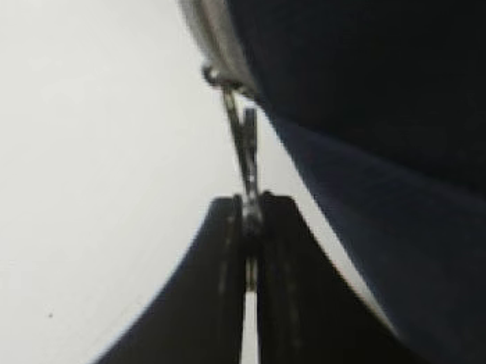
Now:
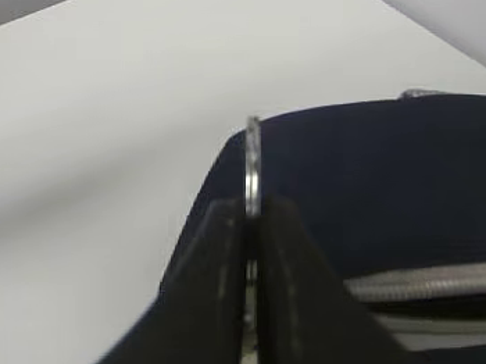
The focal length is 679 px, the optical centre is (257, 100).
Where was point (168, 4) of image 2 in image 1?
out of view
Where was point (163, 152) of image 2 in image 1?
out of view
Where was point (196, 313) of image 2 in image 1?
on the gripper
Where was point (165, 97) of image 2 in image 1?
out of view
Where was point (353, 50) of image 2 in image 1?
out of view
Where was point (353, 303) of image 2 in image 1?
on the gripper
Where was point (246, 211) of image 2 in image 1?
on the gripper
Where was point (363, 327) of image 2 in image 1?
on the gripper
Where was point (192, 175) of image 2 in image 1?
out of view
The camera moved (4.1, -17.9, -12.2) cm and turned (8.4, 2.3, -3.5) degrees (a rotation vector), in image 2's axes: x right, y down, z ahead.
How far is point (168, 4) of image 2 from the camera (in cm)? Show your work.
In image 1: out of view, so can't triangulate
Depth by eye ~ 71.0 cm
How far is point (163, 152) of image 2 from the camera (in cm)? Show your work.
In image 1: out of view, so can't triangulate
Depth by eye ~ 54.9 cm
